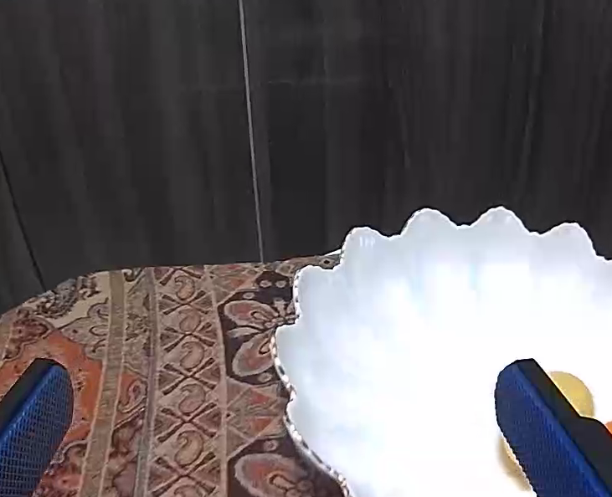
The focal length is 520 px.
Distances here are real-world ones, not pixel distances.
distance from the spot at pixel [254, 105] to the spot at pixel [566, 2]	46.6 cm
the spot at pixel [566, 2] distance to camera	57.9 cm
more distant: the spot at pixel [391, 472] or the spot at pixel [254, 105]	the spot at pixel [254, 105]
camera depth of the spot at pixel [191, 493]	27.3 cm
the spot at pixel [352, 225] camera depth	82.4 cm
